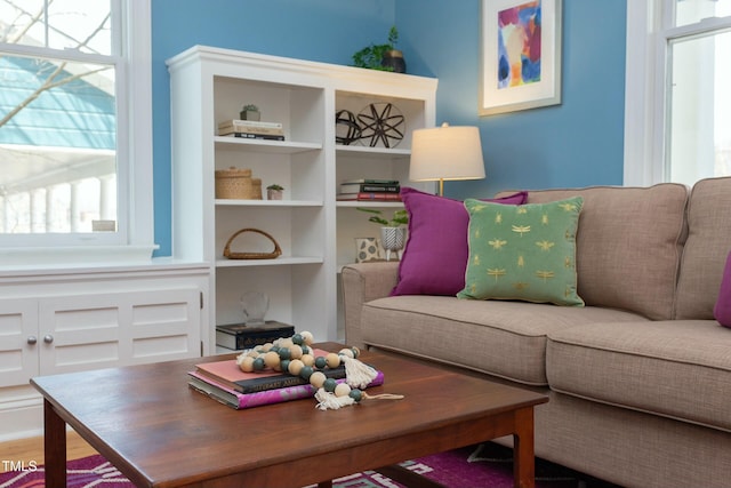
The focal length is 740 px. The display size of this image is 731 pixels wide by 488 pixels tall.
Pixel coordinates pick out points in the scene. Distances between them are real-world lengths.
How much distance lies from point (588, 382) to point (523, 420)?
0.49 m

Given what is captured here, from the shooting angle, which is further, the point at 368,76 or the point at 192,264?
the point at 368,76

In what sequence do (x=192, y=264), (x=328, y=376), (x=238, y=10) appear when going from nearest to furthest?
(x=328, y=376) → (x=192, y=264) → (x=238, y=10)

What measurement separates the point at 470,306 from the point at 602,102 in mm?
1357

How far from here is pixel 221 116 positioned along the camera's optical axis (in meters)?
3.72

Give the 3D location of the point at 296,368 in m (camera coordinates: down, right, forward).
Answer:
(0.26, -0.15, 1.57)

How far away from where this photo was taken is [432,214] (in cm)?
299

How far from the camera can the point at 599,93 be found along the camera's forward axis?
3.33 meters

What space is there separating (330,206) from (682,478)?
2237 millimetres

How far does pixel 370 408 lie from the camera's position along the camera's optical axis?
58.1 inches

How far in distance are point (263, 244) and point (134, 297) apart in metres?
0.98

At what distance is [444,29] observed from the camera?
4117 mm

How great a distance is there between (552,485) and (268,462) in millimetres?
1315

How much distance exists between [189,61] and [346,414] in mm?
2403

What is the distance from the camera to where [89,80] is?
11.4 feet

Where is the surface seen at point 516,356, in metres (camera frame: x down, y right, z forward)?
(0.33, 0.45, 2.18)

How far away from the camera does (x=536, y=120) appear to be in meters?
3.62

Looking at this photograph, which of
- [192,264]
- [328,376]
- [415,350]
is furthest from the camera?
[192,264]

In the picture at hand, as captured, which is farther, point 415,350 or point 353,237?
point 353,237

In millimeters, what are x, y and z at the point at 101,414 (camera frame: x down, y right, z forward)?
(327, -509, 1422)

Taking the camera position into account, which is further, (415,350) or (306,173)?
(306,173)

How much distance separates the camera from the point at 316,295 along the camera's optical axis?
376 cm

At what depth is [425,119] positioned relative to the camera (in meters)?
4.07
